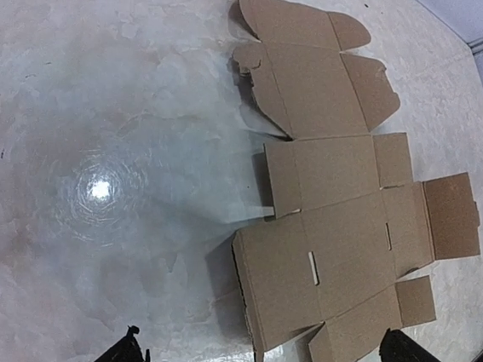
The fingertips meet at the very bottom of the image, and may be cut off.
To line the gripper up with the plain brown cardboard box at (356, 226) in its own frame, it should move 9 cm to the right and 6 cm down.
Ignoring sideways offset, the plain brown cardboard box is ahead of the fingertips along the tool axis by 18 cm.
